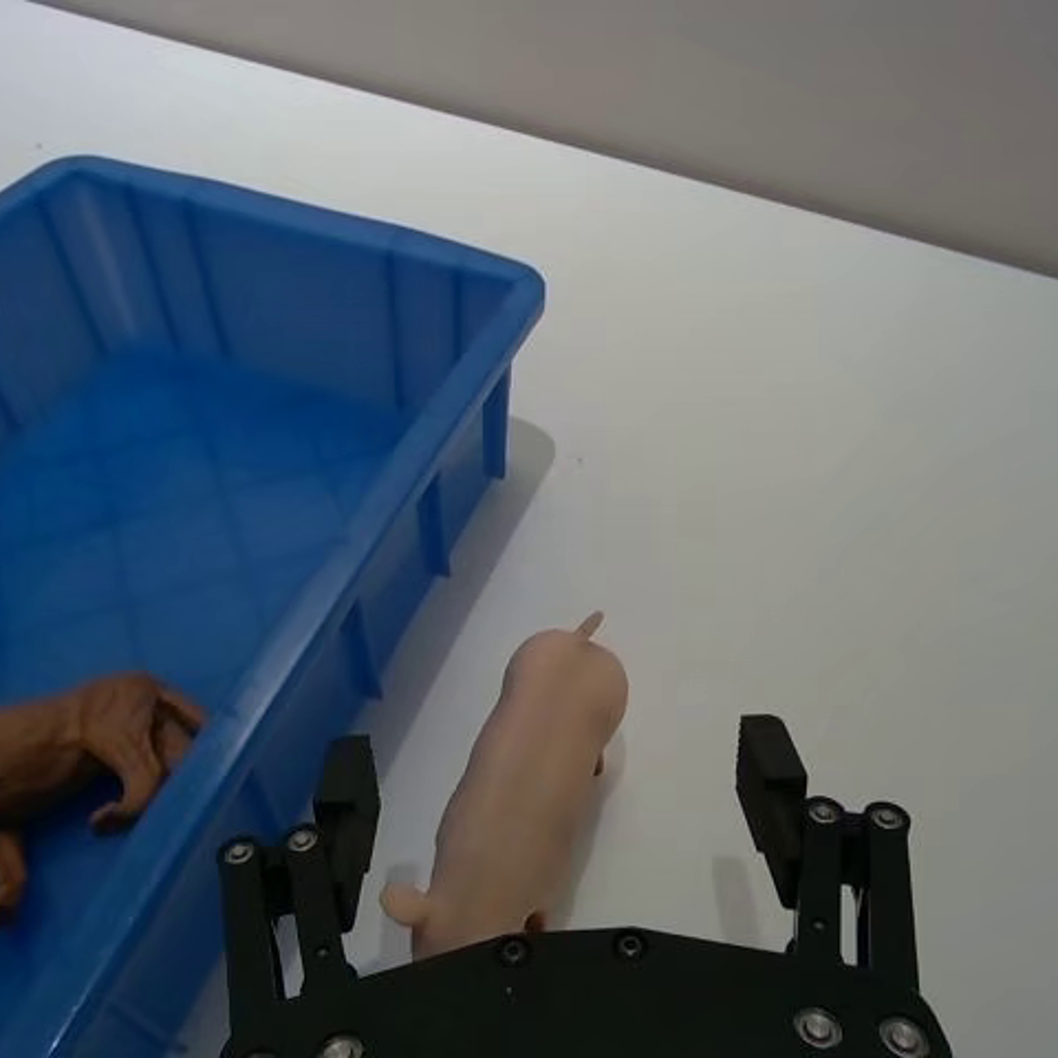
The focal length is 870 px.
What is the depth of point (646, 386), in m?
0.34
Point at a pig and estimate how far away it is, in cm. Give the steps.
Position in the image: (523, 799)
Edge pixels: (468, 764), (580, 825)
Apparent size = sqrt((580 - 468)^2 + (825 - 764)^2) = 128 px
Physical size ≈ 2.9 cm
Depth = focal length * physical size / apparent size = 870 * 2.9 / 128 = 19.7 cm
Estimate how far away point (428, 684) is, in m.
0.26
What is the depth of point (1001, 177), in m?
0.40
